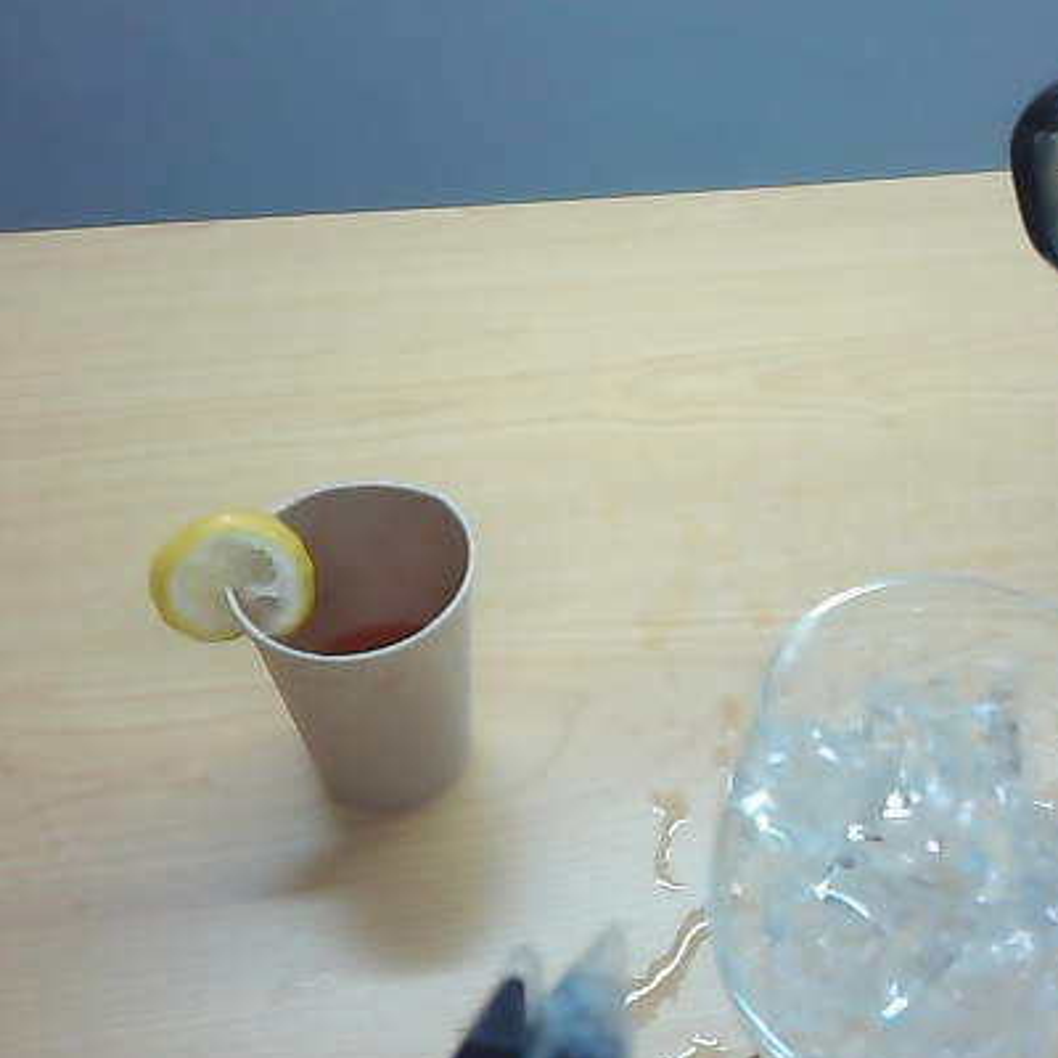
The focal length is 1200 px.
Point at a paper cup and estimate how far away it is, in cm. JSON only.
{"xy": [371, 678], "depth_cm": 34.4}
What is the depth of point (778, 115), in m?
0.707
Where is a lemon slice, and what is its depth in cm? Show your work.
Position in the image: (242, 551)
Endpoints: (231, 511), (231, 636)
Size in the image = 636 - 511 = 125 px
Physical size ~ 3.7 cm
Distance = focal length * physical size / size in the image = 1200 * 3.7 / 125 = 35.5 cm
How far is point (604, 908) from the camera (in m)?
0.382
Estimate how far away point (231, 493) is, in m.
0.519
